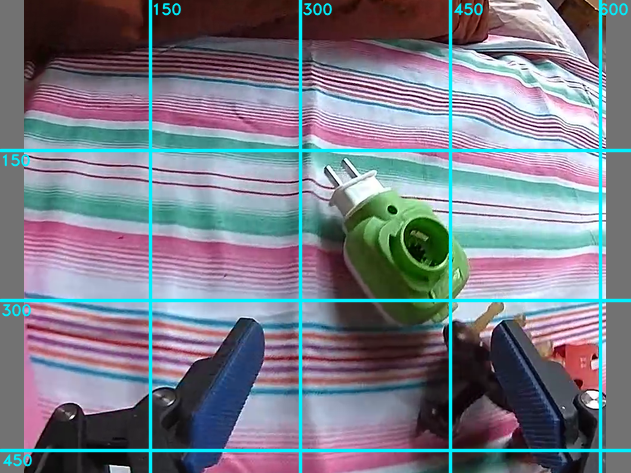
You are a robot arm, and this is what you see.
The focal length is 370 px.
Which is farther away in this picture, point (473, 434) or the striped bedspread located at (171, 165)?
The striped bedspread located at (171, 165).

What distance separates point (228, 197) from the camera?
About 189 mm.

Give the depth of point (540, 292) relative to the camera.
About 205 mm.

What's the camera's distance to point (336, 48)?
About 253 mm.

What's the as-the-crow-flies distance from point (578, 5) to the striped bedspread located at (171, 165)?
About 821 mm.

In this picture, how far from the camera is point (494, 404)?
About 169 mm.

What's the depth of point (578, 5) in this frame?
About 504 mm.

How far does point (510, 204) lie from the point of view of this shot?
About 230 mm.

